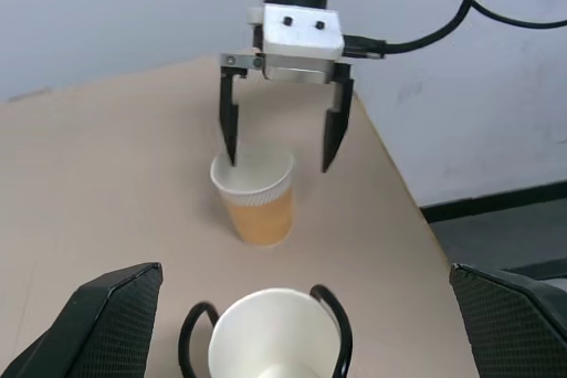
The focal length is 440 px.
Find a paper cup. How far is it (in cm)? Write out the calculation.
Location: (253, 187)
Edges: (251, 243), (253, 145)
Apparent span = sqrt((253 - 251)^2 + (243 - 145)^2) = 98 px
Physical span ≈ 9.1 cm
Distance = focal length * physical span / apparent span = 440 * 9.1 / 98 = 40.9 cm
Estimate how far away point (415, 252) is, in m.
0.392
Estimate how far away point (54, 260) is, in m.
0.450
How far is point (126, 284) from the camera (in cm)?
8.2
